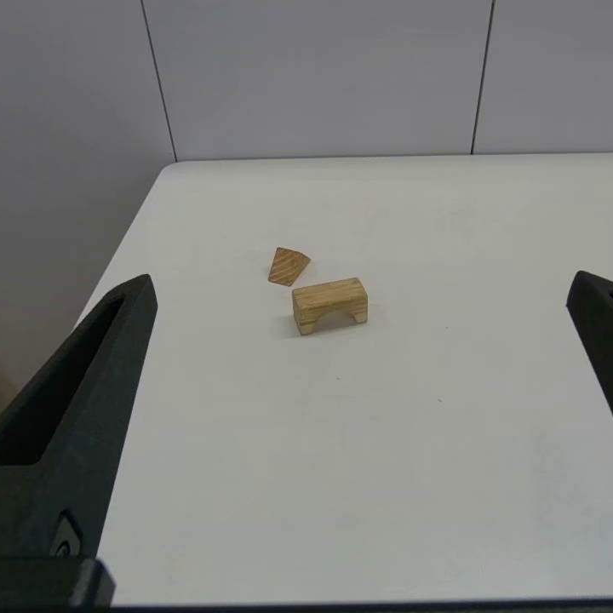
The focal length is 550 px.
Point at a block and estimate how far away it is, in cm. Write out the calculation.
Location: (335, 296)
Opposite edges: (294, 313), (367, 298)
Apparent span = √((367 − 294)² + (313 − 298)²) = 75 px
Actual span ≈ 6.3 cm
Depth = focal length × actual span ÷ apparent span = 550 × 6.3 ÷ 75 = 46.2 cm
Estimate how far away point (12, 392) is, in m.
1.121
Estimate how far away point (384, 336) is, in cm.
46.8
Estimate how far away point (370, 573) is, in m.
0.317
